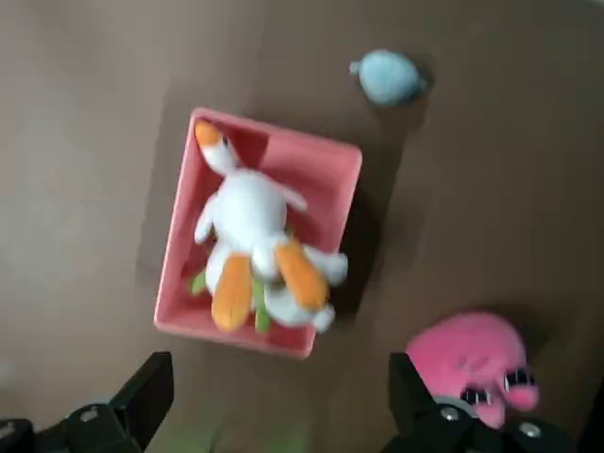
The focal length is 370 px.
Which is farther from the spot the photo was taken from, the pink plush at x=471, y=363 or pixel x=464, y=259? pixel x=464, y=259
